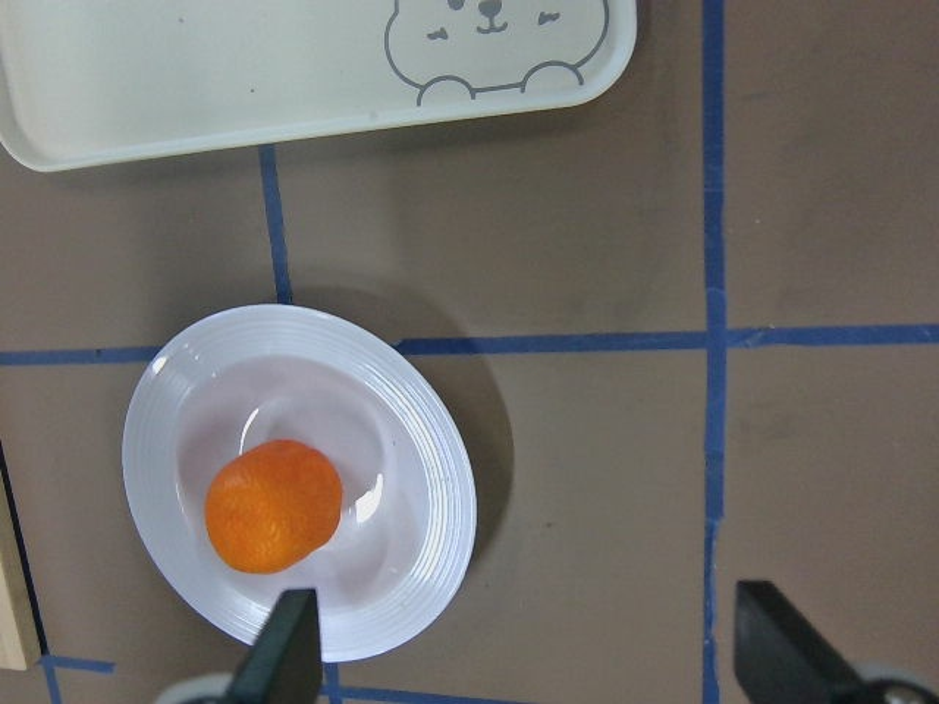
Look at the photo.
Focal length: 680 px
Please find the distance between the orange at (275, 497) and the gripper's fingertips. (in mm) 235 mm.
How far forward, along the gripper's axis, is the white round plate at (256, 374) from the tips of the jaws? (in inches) 9.5 in.
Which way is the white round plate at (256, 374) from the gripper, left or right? Left.
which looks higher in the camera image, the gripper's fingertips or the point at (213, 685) The gripper's fingertips.
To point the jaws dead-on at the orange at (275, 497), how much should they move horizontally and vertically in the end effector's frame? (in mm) 118 mm to the left / 38 mm down.
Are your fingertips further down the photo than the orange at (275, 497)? Yes.
